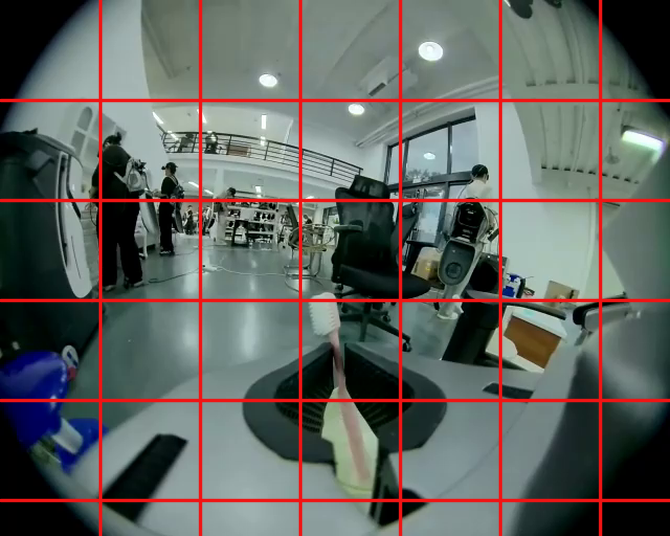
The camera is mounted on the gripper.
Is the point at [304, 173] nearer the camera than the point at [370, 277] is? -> no
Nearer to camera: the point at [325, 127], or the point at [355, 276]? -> the point at [355, 276]
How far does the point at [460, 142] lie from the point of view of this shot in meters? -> 2.93m
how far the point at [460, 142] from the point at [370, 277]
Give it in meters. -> 5.09m
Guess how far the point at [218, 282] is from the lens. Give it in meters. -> 1.52m
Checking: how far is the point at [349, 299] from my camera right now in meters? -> 1.53m
